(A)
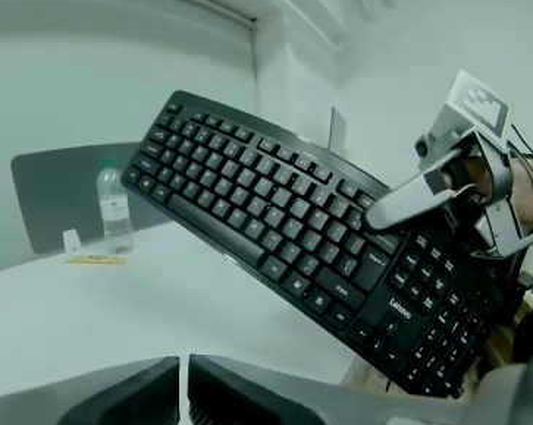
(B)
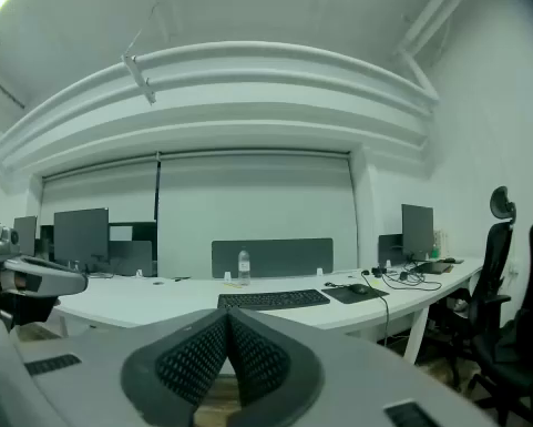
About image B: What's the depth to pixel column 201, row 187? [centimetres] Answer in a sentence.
The depth of pixel column 201, row 187 is 129.6 centimetres.

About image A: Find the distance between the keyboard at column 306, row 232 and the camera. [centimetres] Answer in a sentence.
The camera depth at the keyboard at column 306, row 232 is 19.3 centimetres.

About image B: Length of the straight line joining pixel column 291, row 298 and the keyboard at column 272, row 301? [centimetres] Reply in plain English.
Straight-line distance, pixel column 291, row 298 to the keyboard at column 272, row 301: 8.1 centimetres.

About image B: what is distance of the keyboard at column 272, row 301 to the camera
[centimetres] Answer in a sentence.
Measured from the camera, the keyboard at column 272, row 301 is 61.3 centimetres away.

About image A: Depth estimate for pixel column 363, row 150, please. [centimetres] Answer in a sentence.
The distance from the camera to pixel column 363, row 150 is 202.5 centimetres.

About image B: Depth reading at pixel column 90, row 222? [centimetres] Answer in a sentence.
The estimated depth of pixel column 90, row 222 from the camera is 70.7 centimetres.

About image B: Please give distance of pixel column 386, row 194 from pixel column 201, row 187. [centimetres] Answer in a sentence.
The estimated distance from pixel column 201, row 187 to pixel column 386, row 194 is 160.9 centimetres.

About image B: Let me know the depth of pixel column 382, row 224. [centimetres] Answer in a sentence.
From the look of it, pixel column 382, row 224 is 131.3 centimetres from the camera.

